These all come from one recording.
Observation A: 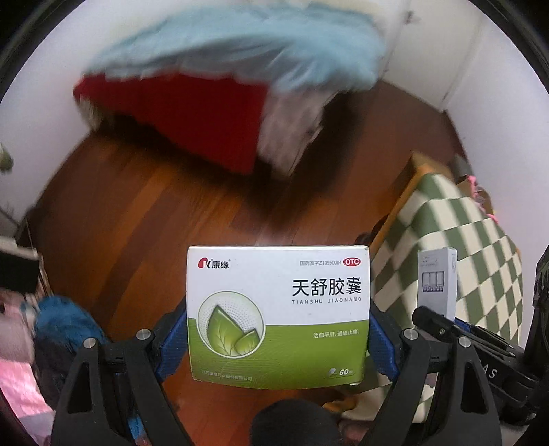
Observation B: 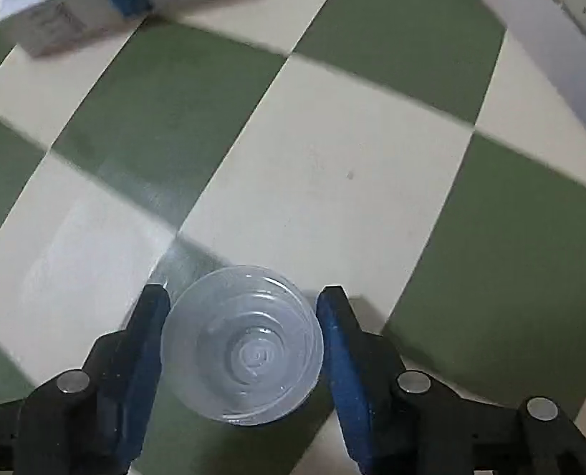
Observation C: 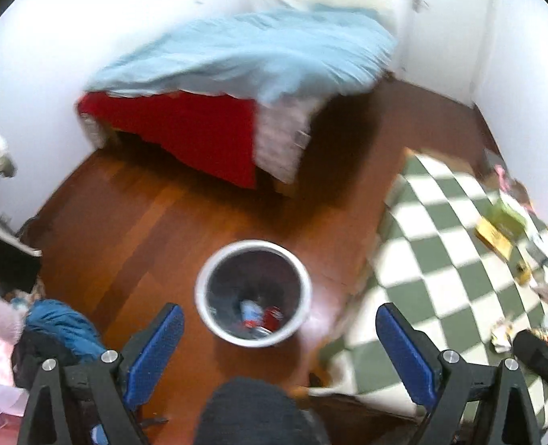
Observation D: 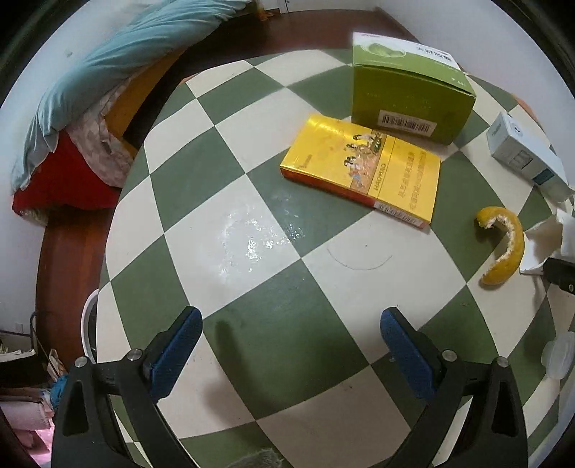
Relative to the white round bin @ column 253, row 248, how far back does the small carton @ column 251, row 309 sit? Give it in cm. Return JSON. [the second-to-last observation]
{"result_cm": 12.4}
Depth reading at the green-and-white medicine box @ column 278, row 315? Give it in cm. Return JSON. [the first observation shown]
{"result_cm": 8.7}
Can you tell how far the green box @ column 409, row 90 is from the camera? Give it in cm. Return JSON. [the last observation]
{"result_cm": 9.8}
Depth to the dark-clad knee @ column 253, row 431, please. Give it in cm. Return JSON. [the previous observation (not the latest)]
{"result_cm": 19.5}
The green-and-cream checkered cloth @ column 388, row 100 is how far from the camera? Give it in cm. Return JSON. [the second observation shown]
{"result_cm": 14.9}
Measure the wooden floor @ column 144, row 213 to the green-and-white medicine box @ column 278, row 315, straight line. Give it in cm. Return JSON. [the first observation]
{"result_cm": 89.1}
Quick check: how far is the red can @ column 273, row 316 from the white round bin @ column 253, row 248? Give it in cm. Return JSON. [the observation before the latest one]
{"result_cm": 22.6}
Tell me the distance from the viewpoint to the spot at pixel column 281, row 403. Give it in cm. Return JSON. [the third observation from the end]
{"result_cm": 10.8}
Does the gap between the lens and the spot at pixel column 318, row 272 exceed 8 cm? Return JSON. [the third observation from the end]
{"result": true}
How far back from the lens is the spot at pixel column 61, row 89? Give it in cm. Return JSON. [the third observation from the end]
{"result_cm": 17.4}
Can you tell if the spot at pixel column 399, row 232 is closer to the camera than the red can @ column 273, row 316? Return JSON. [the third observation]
{"result": true}
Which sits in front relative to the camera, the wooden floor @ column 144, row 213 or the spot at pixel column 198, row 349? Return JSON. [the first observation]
{"result": "spot at pixel column 198, row 349"}
